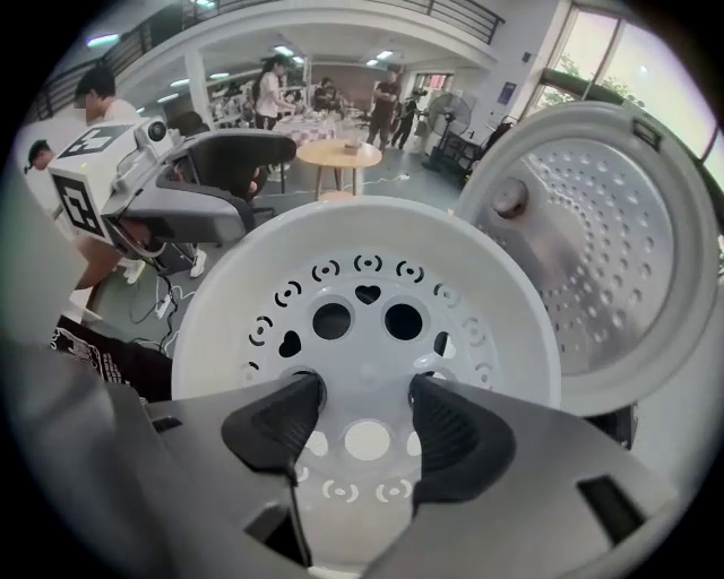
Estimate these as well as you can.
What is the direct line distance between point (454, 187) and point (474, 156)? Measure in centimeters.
105.2

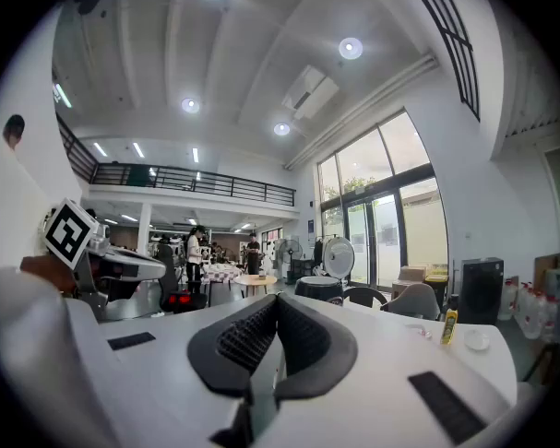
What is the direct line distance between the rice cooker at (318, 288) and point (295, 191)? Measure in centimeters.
653.2

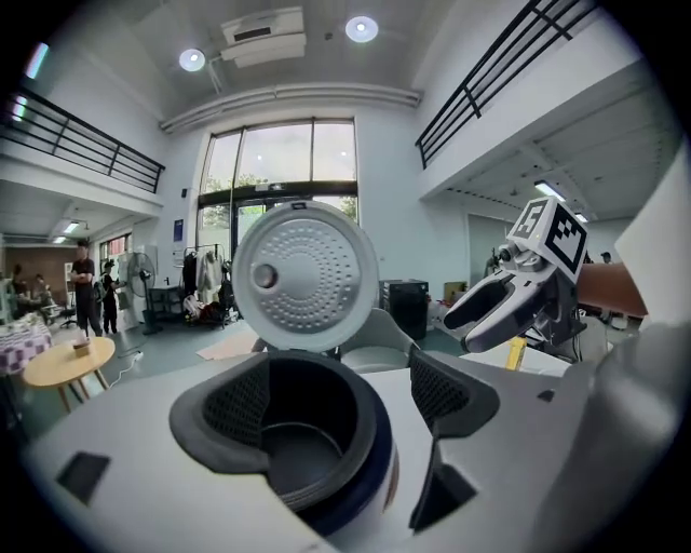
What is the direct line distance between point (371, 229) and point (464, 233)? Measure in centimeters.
230.3

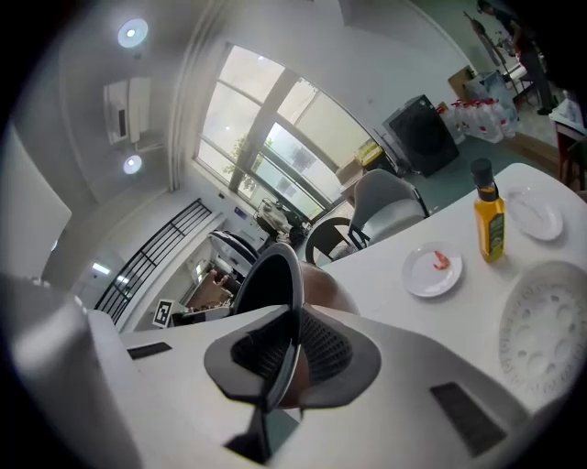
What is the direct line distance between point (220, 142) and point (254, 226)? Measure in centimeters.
311.0

